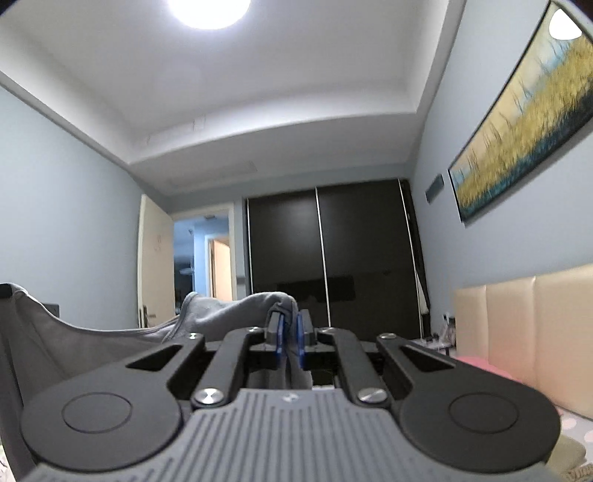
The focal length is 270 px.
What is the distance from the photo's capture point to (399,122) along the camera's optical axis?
1.940 meters

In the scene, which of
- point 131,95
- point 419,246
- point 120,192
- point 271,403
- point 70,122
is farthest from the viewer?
point 419,246

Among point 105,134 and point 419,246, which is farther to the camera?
point 419,246

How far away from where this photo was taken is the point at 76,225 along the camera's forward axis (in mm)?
1519

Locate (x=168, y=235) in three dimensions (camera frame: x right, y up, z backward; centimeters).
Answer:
(-123.2, 15.0, -261.9)

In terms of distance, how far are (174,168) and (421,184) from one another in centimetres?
226.4

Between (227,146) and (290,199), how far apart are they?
0.866m

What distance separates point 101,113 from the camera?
162.1 centimetres

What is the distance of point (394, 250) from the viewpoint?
2503 millimetres

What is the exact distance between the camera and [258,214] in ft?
9.049

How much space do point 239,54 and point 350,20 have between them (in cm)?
78.3

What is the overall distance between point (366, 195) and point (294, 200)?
719 mm

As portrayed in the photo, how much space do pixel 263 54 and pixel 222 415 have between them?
2.050m

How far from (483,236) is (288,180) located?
189.9cm

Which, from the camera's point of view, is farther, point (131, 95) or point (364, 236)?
point (364, 236)

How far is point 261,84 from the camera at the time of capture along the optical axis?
1.834 meters

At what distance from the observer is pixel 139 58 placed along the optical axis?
135.5 centimetres

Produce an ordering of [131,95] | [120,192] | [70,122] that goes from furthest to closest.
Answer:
[120,192], [131,95], [70,122]

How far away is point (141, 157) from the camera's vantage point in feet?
6.832

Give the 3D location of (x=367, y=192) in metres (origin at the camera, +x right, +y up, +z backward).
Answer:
(0.762, 0.580, -2.639)

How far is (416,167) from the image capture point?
2.365m

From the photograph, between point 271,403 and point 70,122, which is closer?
point 271,403

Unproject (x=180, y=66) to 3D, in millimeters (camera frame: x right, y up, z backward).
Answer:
(-778, 1299, -1525)
